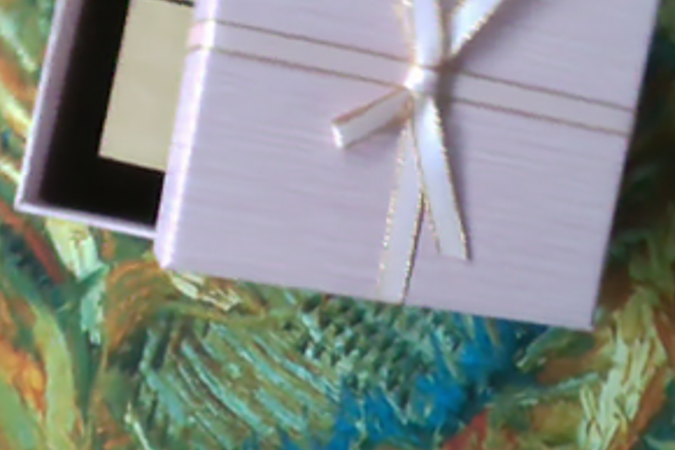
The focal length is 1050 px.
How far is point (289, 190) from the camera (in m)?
0.332
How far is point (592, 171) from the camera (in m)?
0.356
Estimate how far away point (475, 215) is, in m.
0.348
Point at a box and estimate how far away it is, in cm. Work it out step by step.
Position in the image: (285, 211)
Endpoints: (194, 24), (632, 117)
Size in the image = √((632 - 194)² + (117 - 24)²) = 448 px
True size ≈ 14.9 cm
Distance = focal length · true size / size in the image = 1050 · 14.9 / 448 = 34.9 cm
